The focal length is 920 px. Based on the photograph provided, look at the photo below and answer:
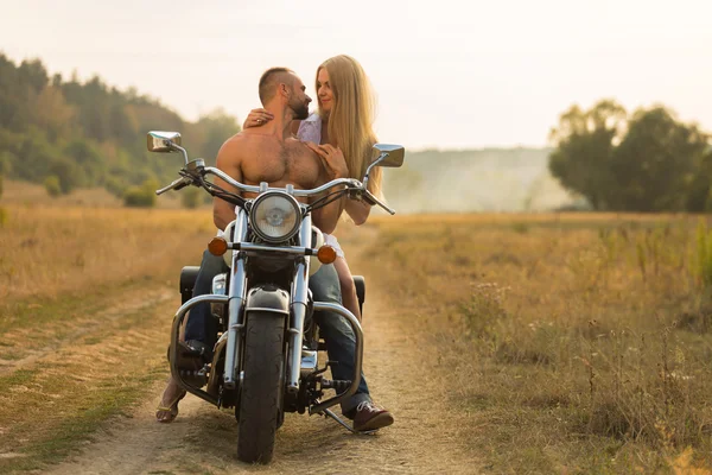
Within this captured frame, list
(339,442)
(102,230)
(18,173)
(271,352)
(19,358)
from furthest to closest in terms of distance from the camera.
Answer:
(18,173)
(102,230)
(19,358)
(339,442)
(271,352)

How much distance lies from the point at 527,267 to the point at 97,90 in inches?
2021

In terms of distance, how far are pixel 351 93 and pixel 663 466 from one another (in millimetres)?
2677

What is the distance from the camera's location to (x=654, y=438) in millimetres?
4914

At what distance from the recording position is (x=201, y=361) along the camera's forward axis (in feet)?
15.9

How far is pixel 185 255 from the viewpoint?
19609 mm

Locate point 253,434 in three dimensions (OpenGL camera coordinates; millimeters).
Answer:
(-488, -934, -4352)

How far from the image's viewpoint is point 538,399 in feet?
20.2

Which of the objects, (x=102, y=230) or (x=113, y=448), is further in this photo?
(x=102, y=230)

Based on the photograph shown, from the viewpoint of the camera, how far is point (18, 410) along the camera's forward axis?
18.3 feet

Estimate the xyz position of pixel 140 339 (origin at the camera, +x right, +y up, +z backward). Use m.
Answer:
(-2.19, -1.03, -9.29)

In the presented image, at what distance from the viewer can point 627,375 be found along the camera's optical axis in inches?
224

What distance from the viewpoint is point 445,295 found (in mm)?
12727

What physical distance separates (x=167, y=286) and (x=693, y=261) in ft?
26.4

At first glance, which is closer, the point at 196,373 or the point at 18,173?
the point at 196,373

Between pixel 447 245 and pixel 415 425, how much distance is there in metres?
19.7

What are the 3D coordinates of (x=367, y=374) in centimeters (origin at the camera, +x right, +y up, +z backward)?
(9, -112, -747)

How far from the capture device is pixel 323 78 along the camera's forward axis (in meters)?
5.50

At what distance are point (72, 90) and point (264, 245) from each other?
150 feet

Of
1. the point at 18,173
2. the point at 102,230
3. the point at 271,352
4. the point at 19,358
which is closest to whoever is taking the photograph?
the point at 271,352

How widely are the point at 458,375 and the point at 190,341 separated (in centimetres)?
279

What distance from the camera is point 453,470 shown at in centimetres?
461
